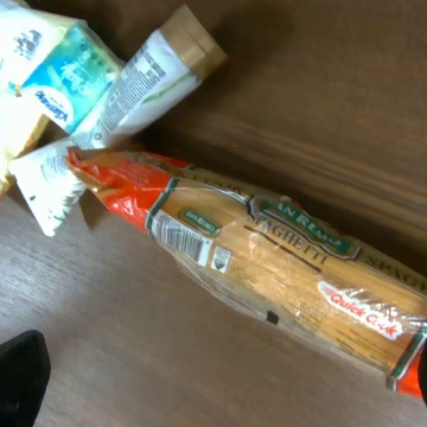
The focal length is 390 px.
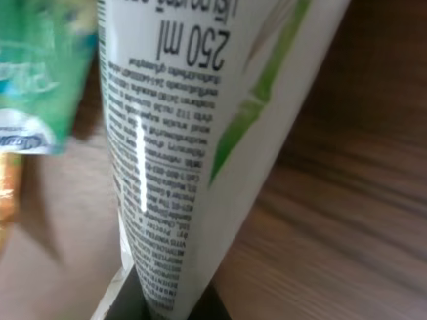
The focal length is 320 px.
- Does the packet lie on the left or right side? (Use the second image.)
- Left
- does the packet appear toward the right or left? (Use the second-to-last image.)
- Right
